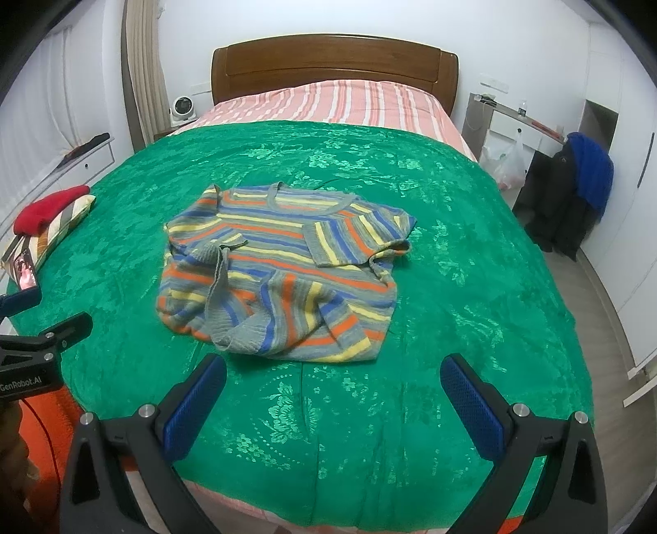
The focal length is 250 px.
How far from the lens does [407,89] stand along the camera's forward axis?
120.1 centimetres

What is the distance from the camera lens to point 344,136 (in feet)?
2.723

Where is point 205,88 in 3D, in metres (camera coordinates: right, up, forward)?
(-1.099, 1.682, 1.510)

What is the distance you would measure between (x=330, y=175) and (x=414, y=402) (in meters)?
0.526

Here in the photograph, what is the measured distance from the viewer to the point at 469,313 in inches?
12.40

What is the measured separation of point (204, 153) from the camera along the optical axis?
711mm

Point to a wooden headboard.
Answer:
(331, 61)

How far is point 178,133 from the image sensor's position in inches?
40.69

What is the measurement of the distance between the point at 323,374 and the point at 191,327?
0.167 meters

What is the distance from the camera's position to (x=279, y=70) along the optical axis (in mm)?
1313

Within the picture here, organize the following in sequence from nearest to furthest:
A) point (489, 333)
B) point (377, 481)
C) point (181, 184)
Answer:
point (377, 481) → point (489, 333) → point (181, 184)

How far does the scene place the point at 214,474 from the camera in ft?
0.569

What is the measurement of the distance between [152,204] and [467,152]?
1.318m

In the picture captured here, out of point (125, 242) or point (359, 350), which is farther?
point (125, 242)

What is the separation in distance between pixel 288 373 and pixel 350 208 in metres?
0.329

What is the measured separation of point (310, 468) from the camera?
0.191 meters

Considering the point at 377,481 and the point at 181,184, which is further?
the point at 181,184

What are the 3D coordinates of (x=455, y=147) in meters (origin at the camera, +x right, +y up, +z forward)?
(0.606, 0.664, 1.014)
